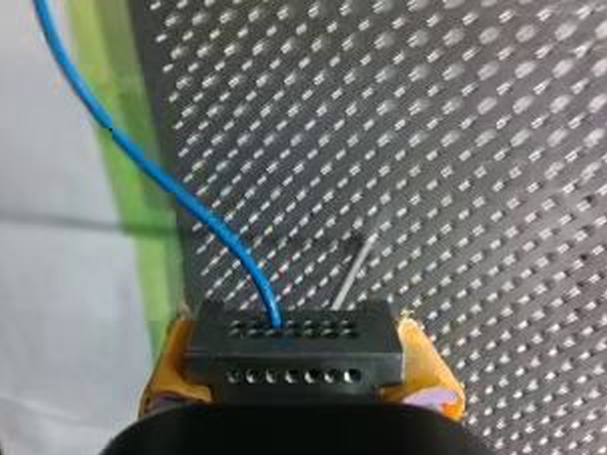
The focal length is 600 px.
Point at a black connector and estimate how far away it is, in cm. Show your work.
Pixel: (293, 341)
Opposite edges: (187, 351), (401, 351)
Size in the image = 401 - 187 = 214 px
Physical size ~ 3.9 cm
Distance = focal length * physical size / size in the image = 600 * 3.9 / 214 = 10.9 cm
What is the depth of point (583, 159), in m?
0.357
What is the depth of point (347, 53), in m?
0.374
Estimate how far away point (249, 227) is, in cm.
45.6
